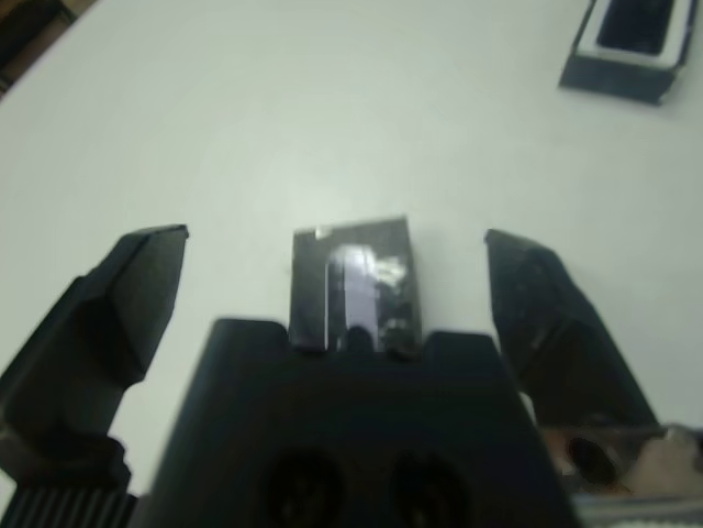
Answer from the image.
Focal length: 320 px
the lid at (354, 278) depth value: 13 centimeters
dist the point at (454, 318) to the lid at (354, 278): 5 centimeters
farther from lens, the point at (246, 264) or the point at (125, 193): The point at (125, 193)
the point at (254, 69) range from camera: 26 centimeters
the point at (246, 264)–the point at (346, 109) distance: 12 centimeters
camera depth of the point at (454, 318): 14 centimeters
